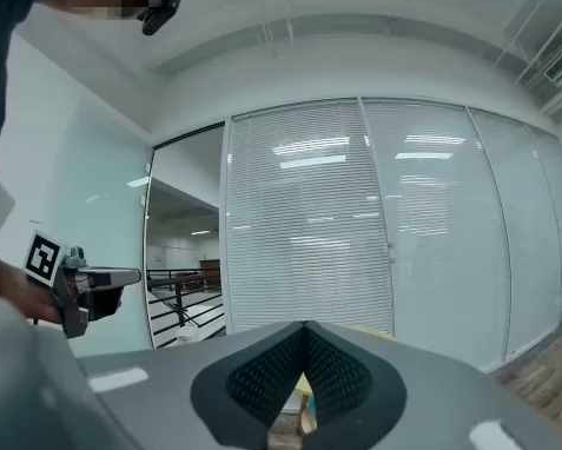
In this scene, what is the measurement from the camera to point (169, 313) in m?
1.853

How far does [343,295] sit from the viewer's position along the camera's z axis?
1.102 m

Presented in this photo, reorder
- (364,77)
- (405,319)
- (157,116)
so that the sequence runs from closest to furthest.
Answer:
(405,319)
(364,77)
(157,116)

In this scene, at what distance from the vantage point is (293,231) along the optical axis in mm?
1246

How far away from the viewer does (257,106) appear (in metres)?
1.427

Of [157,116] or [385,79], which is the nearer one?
[385,79]

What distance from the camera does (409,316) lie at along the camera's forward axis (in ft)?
3.102

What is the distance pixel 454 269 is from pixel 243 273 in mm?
1577

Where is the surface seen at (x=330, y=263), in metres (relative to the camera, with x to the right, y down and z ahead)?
(0.334, 0.261, 1.156)

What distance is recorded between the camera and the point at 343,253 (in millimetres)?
1144

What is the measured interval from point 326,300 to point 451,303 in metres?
0.956

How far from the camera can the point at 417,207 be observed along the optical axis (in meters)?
1.048

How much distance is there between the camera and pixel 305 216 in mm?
1242

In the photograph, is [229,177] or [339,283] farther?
[229,177]

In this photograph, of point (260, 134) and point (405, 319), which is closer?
point (405, 319)

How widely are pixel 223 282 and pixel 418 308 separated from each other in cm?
145.2

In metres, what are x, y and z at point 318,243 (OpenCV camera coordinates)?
(0.258, 0.125, 1.194)

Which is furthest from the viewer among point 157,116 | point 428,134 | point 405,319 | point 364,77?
point 157,116

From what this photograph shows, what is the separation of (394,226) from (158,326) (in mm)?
2680

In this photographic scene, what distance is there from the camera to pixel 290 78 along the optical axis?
1423mm

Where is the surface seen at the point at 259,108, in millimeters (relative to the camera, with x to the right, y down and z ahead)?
(-204, -1006, 1413)

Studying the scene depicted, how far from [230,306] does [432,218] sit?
5.433ft

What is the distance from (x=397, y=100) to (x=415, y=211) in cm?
102.4
